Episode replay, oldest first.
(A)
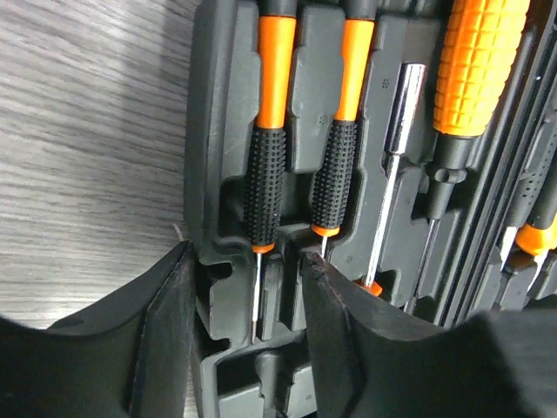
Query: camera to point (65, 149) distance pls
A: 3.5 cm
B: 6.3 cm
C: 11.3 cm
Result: C
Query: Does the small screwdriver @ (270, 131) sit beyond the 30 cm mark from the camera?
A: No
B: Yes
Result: A
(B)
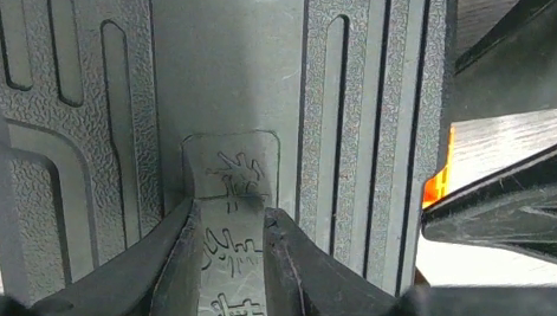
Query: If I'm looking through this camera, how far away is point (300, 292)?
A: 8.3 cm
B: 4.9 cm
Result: A
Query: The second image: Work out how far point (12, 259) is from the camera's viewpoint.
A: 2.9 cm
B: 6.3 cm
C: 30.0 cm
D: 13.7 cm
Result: D
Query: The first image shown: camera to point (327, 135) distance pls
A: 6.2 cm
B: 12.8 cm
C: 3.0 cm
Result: B
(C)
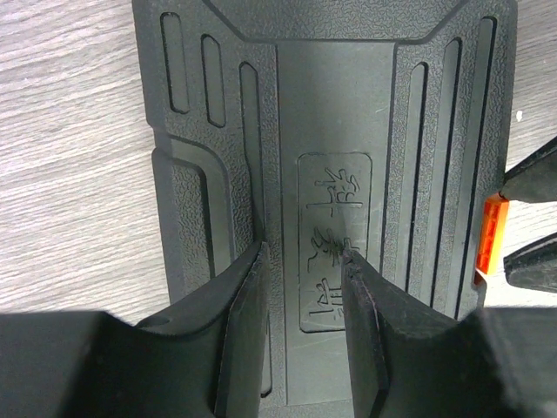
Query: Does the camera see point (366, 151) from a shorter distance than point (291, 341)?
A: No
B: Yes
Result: B
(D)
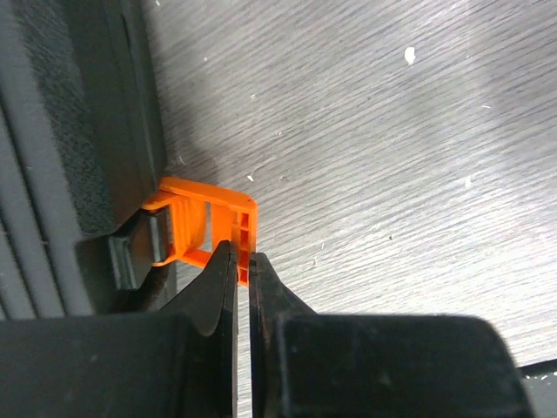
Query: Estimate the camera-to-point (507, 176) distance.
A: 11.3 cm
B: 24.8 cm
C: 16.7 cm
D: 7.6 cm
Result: C
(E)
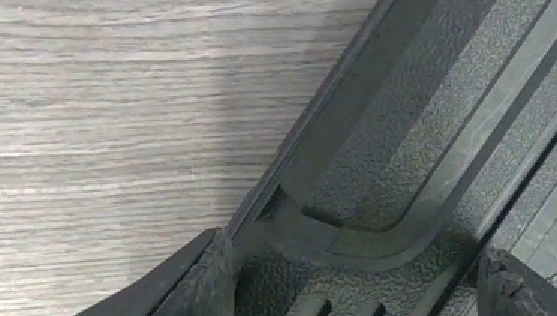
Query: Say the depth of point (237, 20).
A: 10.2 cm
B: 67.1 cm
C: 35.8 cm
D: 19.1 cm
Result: D
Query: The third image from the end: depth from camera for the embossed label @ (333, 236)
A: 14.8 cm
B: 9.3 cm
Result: A
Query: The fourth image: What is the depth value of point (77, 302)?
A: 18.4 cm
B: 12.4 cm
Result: B
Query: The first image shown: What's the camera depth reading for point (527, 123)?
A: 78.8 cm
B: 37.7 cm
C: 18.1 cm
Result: C
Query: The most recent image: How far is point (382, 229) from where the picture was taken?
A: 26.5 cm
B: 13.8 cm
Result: B
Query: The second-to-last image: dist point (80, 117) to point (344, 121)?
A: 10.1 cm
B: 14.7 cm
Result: A
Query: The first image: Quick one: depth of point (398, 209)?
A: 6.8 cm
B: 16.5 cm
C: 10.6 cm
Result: B
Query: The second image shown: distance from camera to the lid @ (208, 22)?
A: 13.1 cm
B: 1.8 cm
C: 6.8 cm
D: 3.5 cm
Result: A
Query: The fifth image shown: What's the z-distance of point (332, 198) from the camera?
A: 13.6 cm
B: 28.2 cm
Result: A
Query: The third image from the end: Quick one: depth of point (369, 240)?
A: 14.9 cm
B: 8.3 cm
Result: A
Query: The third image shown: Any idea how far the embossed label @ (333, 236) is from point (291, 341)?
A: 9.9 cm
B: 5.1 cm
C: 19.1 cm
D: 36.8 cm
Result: B
